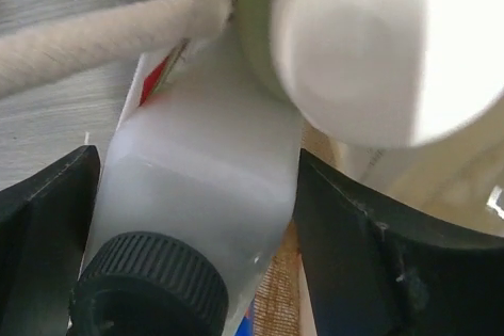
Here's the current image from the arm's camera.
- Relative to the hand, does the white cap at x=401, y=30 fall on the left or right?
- right
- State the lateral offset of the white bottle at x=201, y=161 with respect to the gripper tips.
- 0.3 centimetres to the right
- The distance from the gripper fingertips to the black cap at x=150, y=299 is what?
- 6.4 centimetres
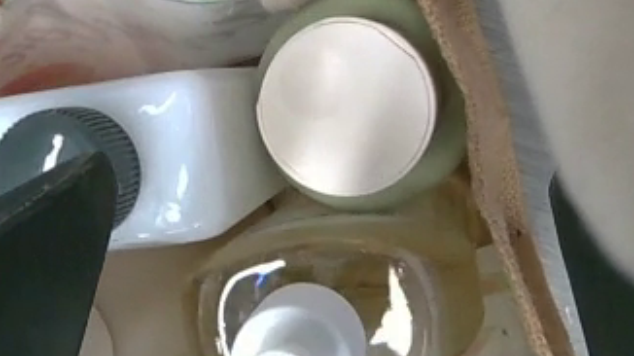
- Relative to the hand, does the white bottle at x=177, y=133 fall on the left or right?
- left
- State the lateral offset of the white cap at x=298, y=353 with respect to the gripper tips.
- 0.8 centimetres to the left
